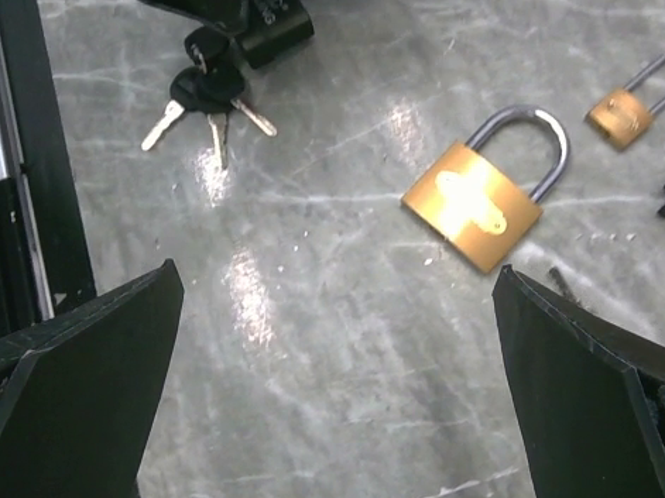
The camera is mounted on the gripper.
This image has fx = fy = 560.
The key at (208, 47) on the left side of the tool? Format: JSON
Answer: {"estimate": true}
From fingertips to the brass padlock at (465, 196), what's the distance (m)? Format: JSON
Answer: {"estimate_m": 0.188}
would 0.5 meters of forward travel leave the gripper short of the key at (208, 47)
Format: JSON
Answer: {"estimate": false}
